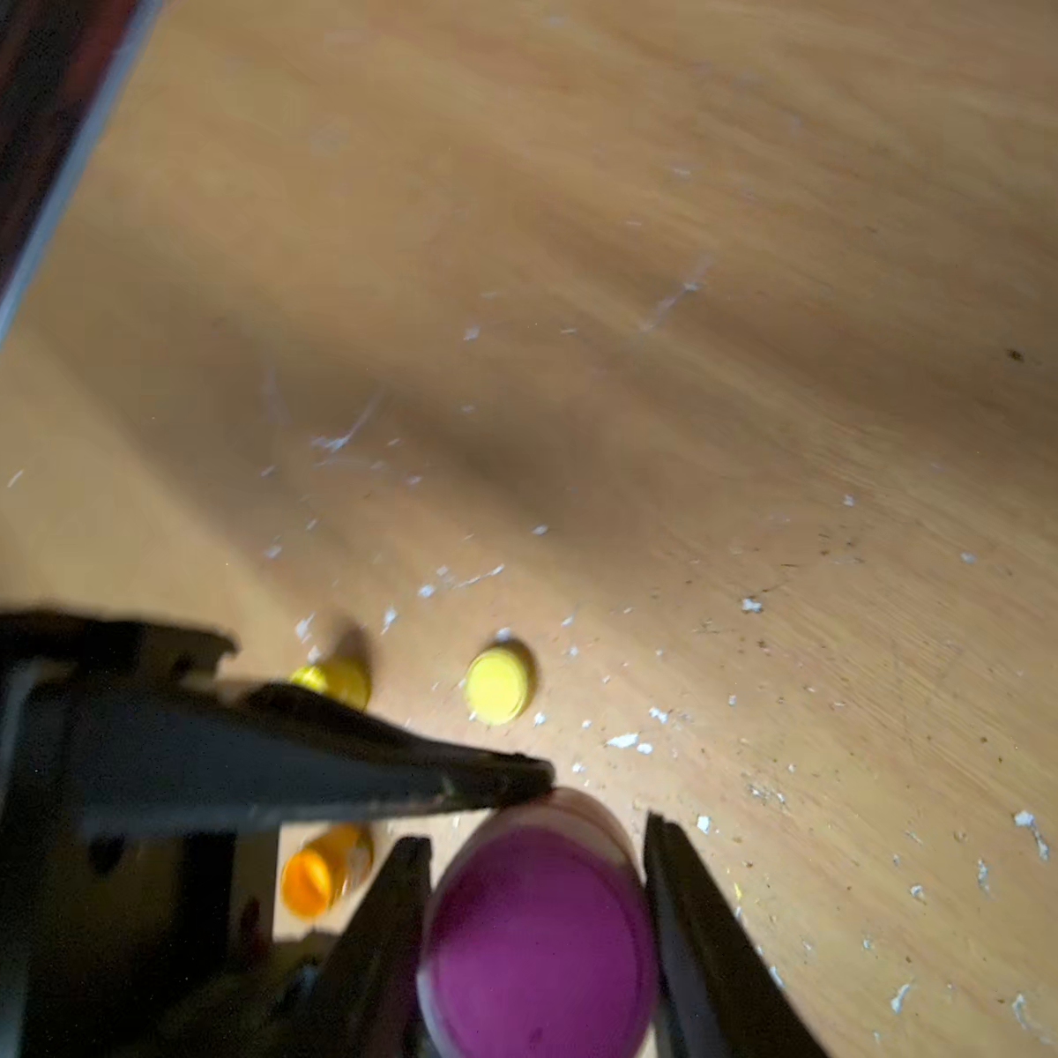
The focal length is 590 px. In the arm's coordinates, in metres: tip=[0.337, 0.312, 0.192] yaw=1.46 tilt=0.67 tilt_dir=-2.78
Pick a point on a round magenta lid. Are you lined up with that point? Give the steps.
Round magenta lid: at (540, 934)
Spot straight below the gripper: (521, 861)
Offset right in the picture: about 0.007 m
Offset up in the picture: about -0.002 m
Picture right, in the arm's axes = (cos(yaw), sin(yaw)) = (cos(1.46), sin(1.46)) = (0.111, 0.994)
Picture up, in the arm's axes = (-sin(yaw), cos(yaw)) = (-0.994, 0.111)
Move = offset right * picture right + offset up * picture up = 0.007 * (0.111, 0.994) + (-0.002) * (-0.994, 0.111) = (0.003, 0.007) m
Target = tip + move = (0.337, 0.312) + (0.003, 0.007) = (0.340, 0.319) m
Distance to move = sqrt(0.003^2 + 0.007^2) = 0.008 m
Lined up (within 0.02 m)? 0.008 < 0.02, so yes
